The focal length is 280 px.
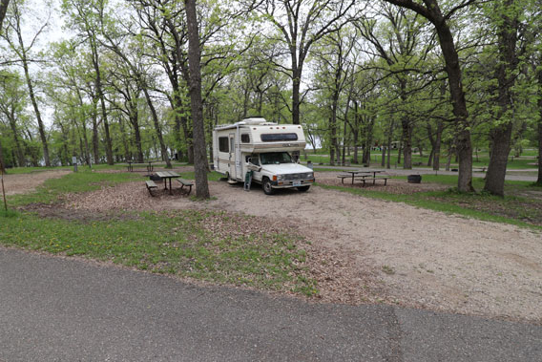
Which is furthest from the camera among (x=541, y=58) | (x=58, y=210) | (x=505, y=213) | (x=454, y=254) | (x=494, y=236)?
(x=541, y=58)

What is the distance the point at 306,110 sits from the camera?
36.9m

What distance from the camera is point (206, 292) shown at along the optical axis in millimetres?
4049

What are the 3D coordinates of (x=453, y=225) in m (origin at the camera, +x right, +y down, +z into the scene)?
(5.02, 1.28, 8.21)

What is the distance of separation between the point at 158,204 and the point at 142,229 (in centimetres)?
341

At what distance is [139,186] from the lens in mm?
14067

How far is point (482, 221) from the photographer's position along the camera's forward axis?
8.83 m

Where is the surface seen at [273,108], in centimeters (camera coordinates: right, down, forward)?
(6, -807, 3163)

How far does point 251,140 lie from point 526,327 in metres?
10.6

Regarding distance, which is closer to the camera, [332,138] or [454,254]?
[454,254]

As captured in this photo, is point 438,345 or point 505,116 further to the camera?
point 505,116

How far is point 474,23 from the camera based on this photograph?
13405 millimetres

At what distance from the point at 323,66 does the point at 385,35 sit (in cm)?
637

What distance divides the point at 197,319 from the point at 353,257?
142 inches

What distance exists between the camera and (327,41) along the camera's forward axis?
78.1 ft

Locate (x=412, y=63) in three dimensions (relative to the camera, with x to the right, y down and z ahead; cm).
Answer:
(779, -652, 1672)

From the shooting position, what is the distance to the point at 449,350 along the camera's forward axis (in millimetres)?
3092

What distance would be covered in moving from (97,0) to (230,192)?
75.7 ft

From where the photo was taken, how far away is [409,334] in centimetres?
332

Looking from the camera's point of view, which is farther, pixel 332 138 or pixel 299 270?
pixel 332 138

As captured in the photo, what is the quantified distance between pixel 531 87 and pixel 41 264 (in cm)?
1505

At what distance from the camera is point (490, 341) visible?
3274mm

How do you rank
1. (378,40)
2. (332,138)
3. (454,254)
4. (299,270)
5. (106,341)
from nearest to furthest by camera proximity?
(106,341)
(299,270)
(454,254)
(378,40)
(332,138)
